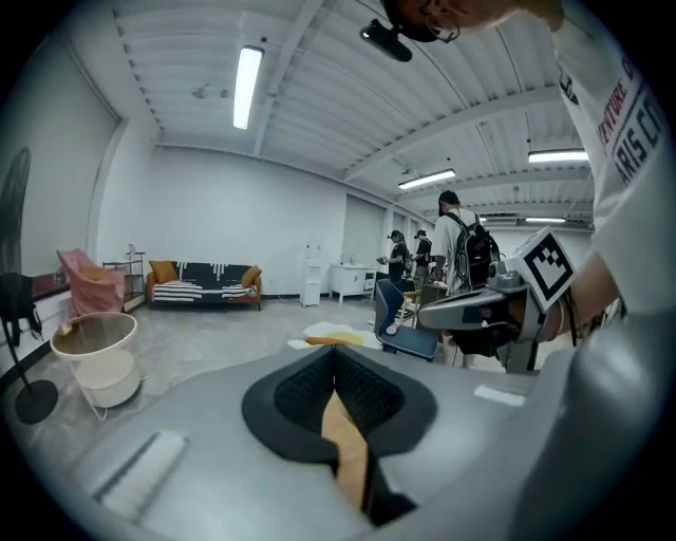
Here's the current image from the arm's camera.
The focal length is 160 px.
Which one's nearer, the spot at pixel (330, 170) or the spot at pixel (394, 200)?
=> spot at pixel (330, 170)
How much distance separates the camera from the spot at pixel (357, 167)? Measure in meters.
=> 2.97
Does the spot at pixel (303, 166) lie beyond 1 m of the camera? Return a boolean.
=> True
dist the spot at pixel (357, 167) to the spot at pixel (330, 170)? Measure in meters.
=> 0.64
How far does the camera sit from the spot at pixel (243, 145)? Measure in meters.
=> 2.21
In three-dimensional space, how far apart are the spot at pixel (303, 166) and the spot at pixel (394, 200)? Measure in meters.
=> 2.81
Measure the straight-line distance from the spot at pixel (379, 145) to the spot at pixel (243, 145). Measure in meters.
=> 2.43
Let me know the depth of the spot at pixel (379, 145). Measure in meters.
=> 2.28
